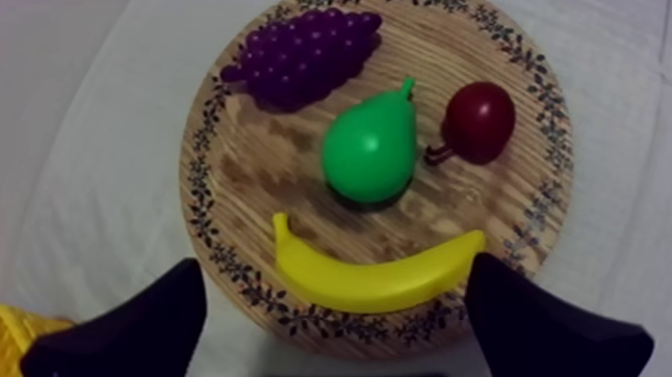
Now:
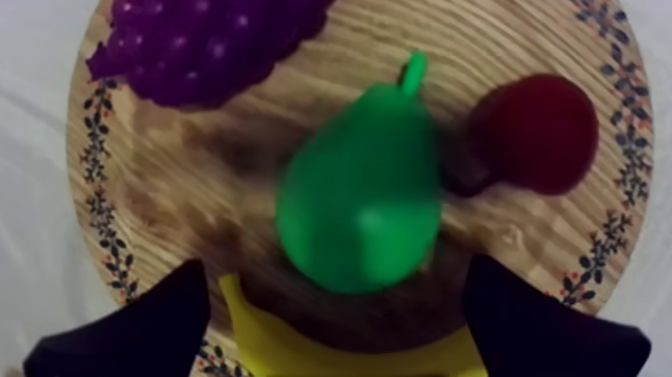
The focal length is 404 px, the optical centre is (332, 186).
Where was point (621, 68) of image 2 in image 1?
[542, 87]
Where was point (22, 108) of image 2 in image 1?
[150, 108]
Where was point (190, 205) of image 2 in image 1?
[264, 170]
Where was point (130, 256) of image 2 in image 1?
[212, 201]
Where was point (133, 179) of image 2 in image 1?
[229, 151]
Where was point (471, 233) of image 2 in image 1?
[445, 192]
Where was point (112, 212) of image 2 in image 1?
[207, 170]
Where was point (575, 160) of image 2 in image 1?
[496, 120]
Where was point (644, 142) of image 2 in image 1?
[563, 132]
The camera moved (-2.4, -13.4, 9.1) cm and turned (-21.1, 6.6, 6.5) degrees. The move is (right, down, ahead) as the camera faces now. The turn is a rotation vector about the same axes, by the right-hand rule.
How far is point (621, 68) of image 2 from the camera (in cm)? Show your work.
Match in image 1: (542, 87)
Lens distortion: too large to triangulate
Depth by eye ≈ 15.7 cm
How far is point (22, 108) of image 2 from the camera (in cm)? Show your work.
Match in image 1: (150, 108)
Lens distortion: too large to triangulate
Depth by eye ≈ 22.7 cm
